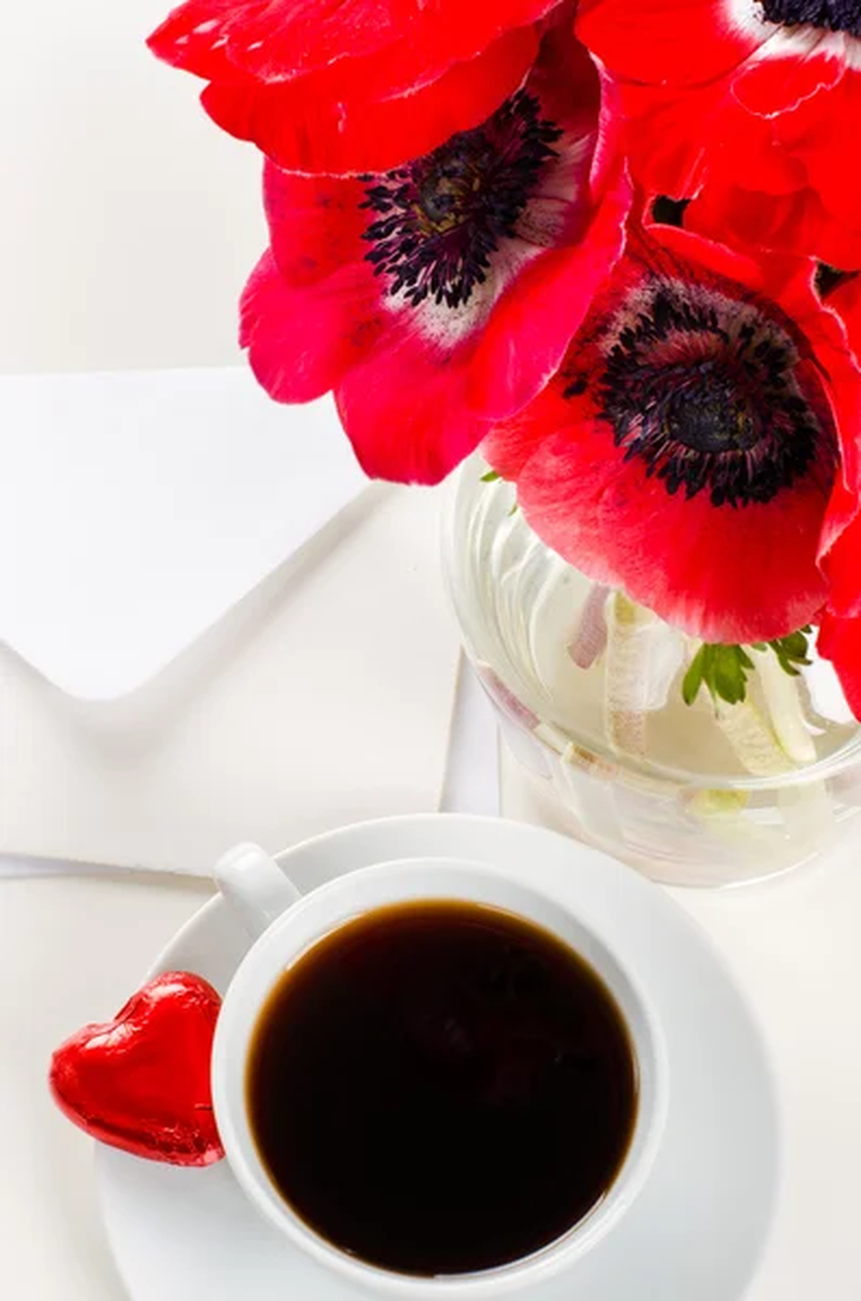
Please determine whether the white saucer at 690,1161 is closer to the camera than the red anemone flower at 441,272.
No.
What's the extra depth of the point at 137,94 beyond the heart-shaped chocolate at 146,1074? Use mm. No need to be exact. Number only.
176
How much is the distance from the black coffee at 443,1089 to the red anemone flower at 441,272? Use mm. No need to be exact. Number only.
193
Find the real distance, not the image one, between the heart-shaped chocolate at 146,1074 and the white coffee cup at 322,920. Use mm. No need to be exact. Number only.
49
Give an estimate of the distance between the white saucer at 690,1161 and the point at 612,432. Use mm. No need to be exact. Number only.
181
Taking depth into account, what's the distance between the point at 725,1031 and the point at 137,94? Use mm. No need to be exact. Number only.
324
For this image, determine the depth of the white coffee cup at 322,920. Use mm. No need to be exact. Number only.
525
